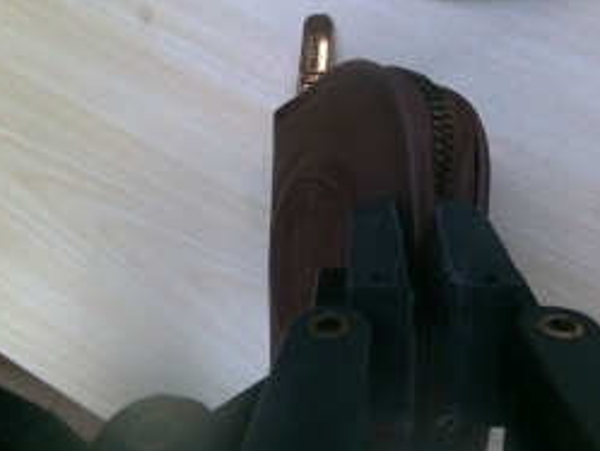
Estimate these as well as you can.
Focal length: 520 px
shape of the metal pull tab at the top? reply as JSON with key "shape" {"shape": "elongated with a rounded end"}
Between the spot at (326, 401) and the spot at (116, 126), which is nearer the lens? the spot at (326, 401)
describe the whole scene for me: A dark two-jaw gripper is positioned at a brown leather-look pouch with an embossed round mark on its side and a zipper along its edge. A gold-toned metal tab sticks out at the top of the pouch. Everything is over a pale wood-grain surface.
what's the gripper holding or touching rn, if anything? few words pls Looks like a brown zip pouch
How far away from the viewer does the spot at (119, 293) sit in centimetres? about 21.5 cm
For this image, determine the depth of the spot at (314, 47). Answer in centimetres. about 17.9 cm
